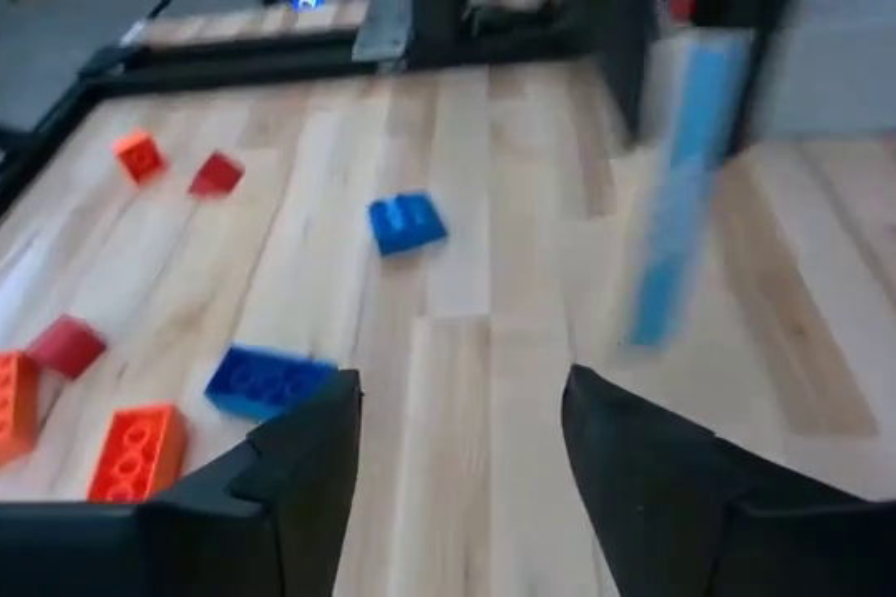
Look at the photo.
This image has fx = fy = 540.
Robot, how far are your fingertips from the red block at <67, 347>?
a. 20.3 inches b. 11.8 inches c. 34.8 inches
b

